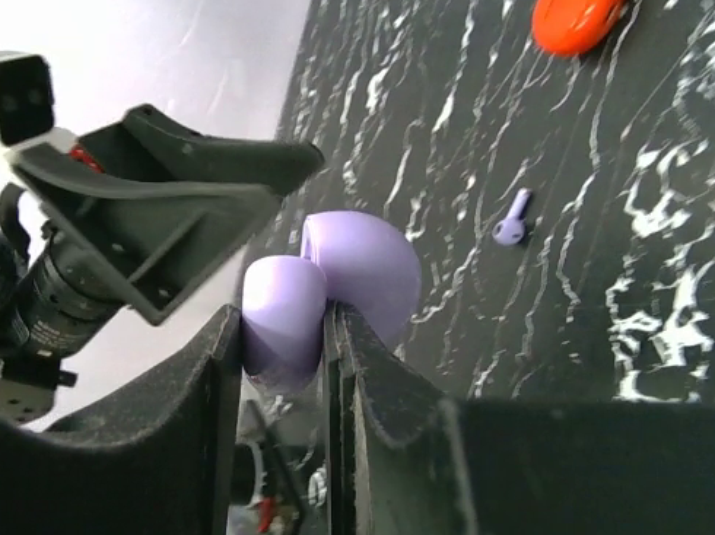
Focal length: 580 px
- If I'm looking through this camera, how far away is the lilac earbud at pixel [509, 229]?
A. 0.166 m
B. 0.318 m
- B
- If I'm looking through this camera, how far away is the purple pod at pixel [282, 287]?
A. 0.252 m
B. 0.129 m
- B
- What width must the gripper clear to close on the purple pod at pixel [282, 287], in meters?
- 0.018 m
